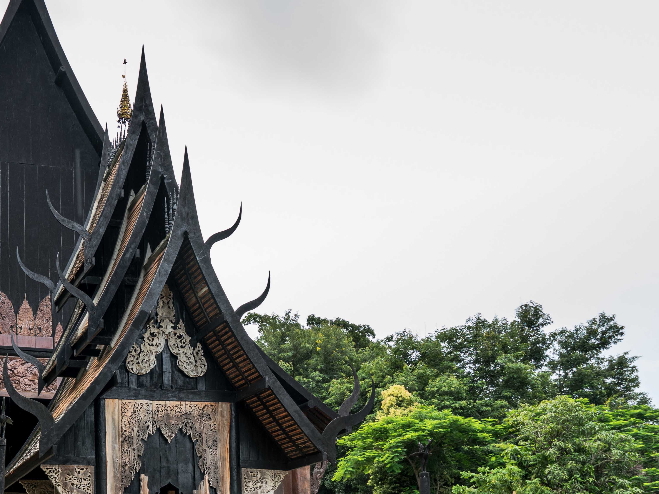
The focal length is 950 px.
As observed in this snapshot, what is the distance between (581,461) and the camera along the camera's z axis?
26.5 m

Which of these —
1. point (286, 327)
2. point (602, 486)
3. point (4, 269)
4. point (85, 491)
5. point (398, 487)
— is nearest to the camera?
point (85, 491)

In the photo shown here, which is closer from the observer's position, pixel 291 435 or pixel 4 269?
pixel 291 435

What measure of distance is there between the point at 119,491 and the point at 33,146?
37.5ft

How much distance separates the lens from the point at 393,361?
40309mm

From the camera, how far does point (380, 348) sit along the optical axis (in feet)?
153

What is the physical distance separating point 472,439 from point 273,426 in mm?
21614

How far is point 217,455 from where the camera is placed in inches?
462

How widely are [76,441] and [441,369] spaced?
95.2 feet

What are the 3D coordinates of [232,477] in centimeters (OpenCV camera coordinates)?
(-120, 286, 1168)

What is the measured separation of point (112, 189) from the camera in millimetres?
13424

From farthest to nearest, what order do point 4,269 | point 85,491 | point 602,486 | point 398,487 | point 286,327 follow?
point 286,327, point 398,487, point 602,486, point 4,269, point 85,491

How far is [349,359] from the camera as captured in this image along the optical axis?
43.4 m

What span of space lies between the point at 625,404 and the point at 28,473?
3129 centimetres

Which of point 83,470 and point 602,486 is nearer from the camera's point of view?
point 83,470

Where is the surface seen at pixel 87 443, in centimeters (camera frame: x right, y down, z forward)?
(-288, 235, 1106)

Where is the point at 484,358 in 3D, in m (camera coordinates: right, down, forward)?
(6.09, 4.46, 38.74)

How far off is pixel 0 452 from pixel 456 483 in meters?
24.1

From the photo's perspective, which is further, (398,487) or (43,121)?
(398,487)

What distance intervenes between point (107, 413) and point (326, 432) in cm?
267

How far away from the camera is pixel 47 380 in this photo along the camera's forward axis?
45.0 ft

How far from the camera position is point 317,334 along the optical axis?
1782 inches

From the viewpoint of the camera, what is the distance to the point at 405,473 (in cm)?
3296
